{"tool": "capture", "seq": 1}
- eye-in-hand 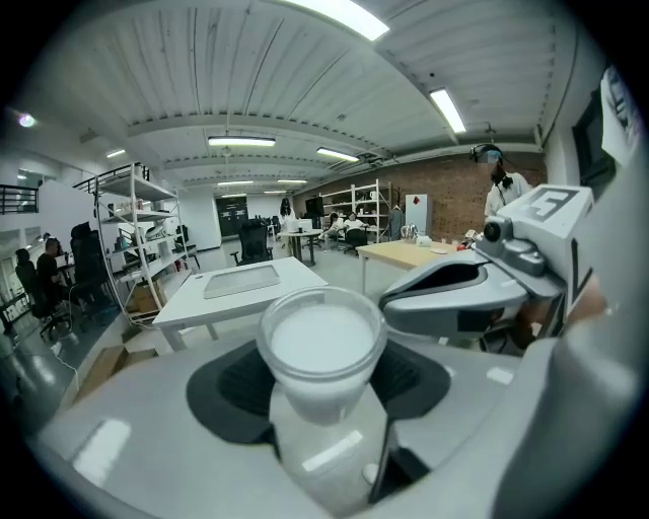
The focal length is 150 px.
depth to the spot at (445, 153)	1.90 m
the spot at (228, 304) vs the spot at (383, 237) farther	the spot at (383, 237)
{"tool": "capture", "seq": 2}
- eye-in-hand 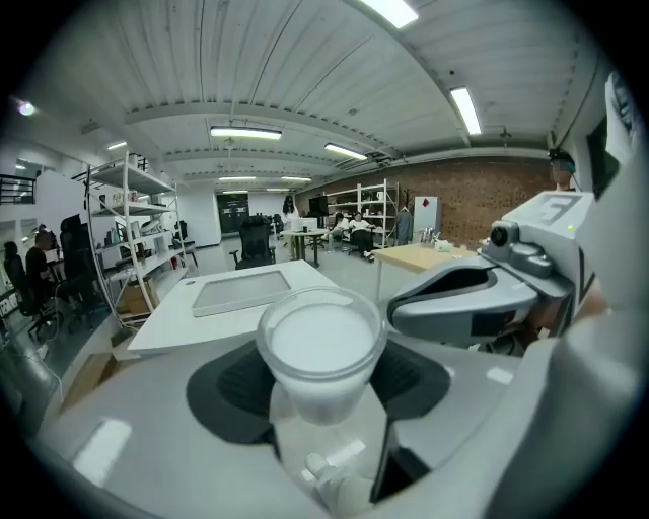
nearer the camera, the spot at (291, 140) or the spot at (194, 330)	the spot at (194, 330)
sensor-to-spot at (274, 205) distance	4.68 m
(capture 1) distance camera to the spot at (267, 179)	4.22 m
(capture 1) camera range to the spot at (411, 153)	2.37 m
